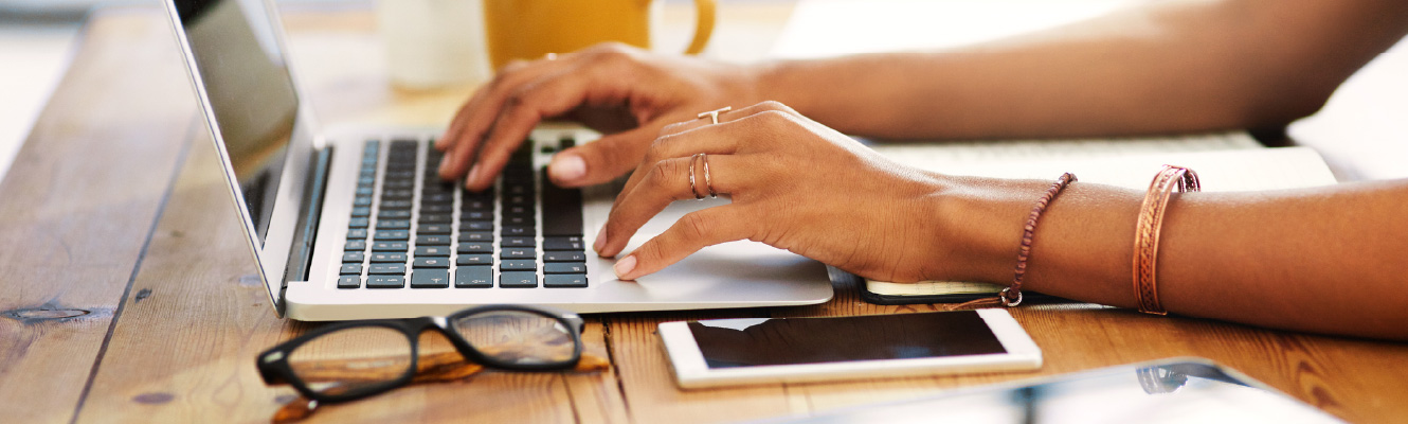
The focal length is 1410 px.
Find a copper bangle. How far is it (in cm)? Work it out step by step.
Location: (1152, 232)
Edges: (1139, 311), (1172, 165)
Apparent size = √((1172 − 1139)² + (311 − 165)²) = 150 px
Real size ≈ 6.1 cm
Distance from the camera = focal length × real size / apparent size = 1410 × 6.1 / 150 = 57.3 cm
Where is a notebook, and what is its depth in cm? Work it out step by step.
Location: (1099, 166)
Edges: (866, 281), (1318, 154)
Apparent size = √((1318 − 866)² + (281 − 154)²) = 470 px
Real size ≈ 23.2 cm
Distance from the camera = focal length × real size / apparent size = 1410 × 23.2 / 470 = 69.6 cm
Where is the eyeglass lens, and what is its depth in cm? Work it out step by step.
Location: (353, 359)
Edges: (291, 368), (410, 351)
Apparent size = √((410 − 291)² + (368 − 351)²) = 120 px
Real size ≈ 4.5 cm
Distance from the camera = focal length × real size / apparent size = 1410 × 4.5 / 120 = 52.9 cm
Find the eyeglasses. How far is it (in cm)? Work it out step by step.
Location: (399, 350)
Edges: (260, 369), (581, 327)
Apparent size = √((581 − 260)² + (369 − 327)²) = 324 px
Real size ≈ 12.5 cm
Distance from the camera = focal length × real size / apparent size = 1410 × 12.5 / 324 = 54.4 cm
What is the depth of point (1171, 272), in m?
0.574
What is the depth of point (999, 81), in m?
0.792
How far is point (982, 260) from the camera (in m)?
0.602
